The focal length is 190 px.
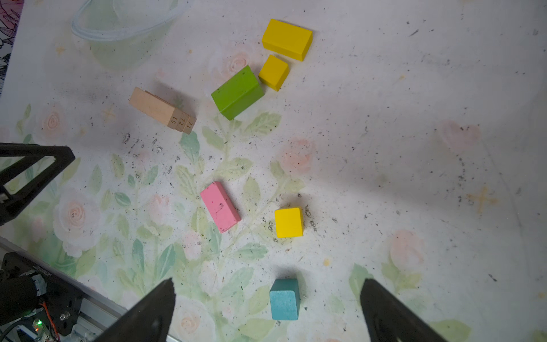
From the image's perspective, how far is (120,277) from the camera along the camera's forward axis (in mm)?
306

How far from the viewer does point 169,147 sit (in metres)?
0.298

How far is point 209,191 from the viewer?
0.261 metres

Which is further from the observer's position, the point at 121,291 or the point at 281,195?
the point at 121,291

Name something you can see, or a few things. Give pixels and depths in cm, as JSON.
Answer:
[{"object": "pale floral mat", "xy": [414, 177], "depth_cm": 21.6}]

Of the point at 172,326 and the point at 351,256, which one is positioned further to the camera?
the point at 172,326

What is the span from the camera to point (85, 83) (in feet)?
1.149

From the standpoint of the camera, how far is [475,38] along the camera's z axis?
0.210 meters

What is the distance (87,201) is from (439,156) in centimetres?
52.2

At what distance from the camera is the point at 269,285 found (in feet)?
0.815

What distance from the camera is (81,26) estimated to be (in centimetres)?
36.1

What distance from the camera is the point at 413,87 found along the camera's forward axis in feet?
0.727

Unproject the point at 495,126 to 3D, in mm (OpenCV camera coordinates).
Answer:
(238, -54, 201)

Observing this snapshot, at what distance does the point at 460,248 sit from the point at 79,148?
57.7 cm

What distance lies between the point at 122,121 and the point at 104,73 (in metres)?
0.095

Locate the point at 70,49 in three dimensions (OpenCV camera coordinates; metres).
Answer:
(-0.377, -0.235, 0.365)

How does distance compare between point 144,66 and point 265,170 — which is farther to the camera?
point 144,66
